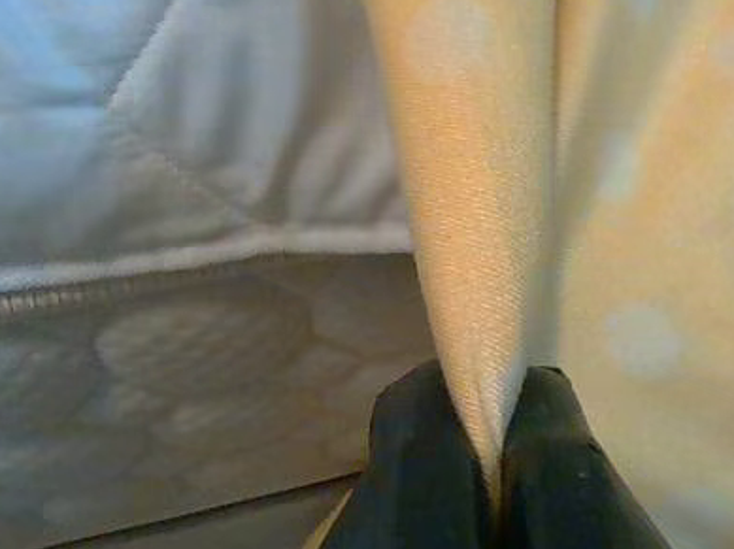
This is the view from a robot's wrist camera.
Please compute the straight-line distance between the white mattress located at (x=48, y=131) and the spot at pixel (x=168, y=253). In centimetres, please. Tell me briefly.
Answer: About 4.6 cm.
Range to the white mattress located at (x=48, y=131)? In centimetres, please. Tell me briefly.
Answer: 20.4 cm or so.
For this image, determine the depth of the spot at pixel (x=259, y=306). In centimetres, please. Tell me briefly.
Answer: 26.3 cm from the camera.
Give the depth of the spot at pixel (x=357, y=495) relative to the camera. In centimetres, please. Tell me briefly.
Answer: Somewhere near 6.9 cm.
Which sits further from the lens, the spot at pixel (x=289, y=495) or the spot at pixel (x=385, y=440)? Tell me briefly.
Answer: The spot at pixel (x=289, y=495) is the farther one.
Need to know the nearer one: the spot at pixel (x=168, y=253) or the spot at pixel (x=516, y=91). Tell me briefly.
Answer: The spot at pixel (x=516, y=91) sits closer.
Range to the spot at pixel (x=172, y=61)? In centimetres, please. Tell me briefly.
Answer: 20.0 cm.
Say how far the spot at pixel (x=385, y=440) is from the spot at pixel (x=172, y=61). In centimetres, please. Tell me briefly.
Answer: I get 15.3 cm.
